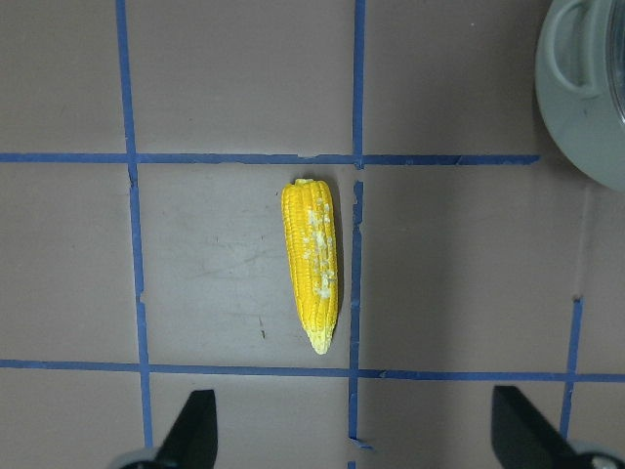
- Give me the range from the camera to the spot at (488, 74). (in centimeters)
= 44.8
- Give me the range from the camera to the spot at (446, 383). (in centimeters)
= 51.2
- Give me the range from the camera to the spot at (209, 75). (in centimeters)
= 46.0
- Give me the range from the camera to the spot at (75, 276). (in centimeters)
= 50.6
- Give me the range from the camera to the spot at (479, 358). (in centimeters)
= 50.4
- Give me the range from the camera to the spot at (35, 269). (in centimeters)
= 50.7
